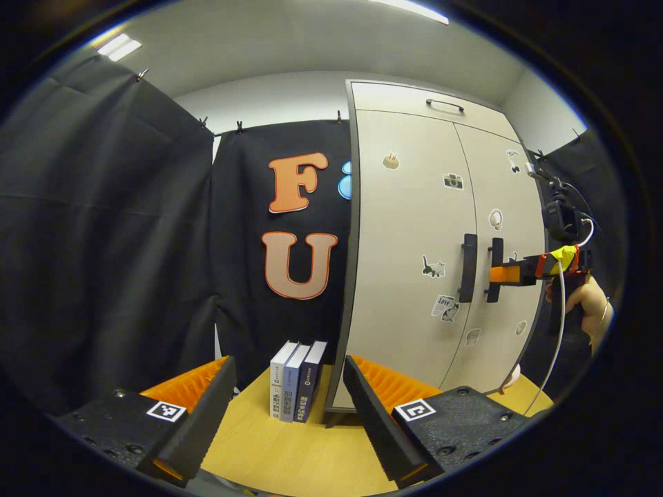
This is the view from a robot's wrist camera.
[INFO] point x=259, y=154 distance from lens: 98.3cm
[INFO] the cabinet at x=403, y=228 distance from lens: 41.4cm
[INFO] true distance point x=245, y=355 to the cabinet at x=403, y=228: 105.8cm
